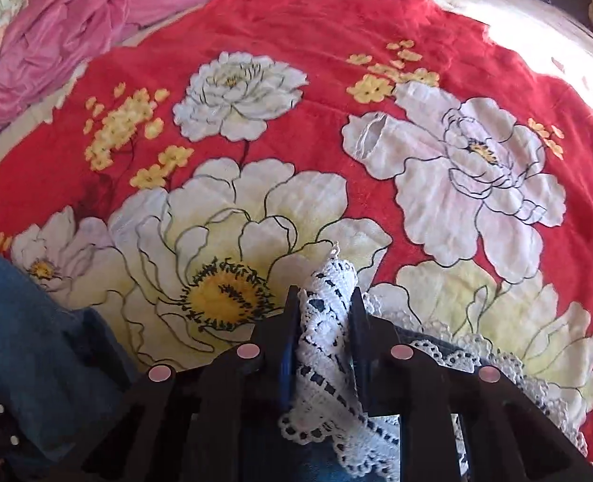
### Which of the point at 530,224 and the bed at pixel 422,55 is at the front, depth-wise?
The point at 530,224

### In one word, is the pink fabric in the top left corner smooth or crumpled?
Crumpled

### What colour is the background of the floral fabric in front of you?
The background of the floral fabric is red.

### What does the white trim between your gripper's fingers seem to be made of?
It seems to be made of lace.

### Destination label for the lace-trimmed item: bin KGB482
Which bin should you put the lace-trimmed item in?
Bin KGB482

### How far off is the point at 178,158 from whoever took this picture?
0.181 meters

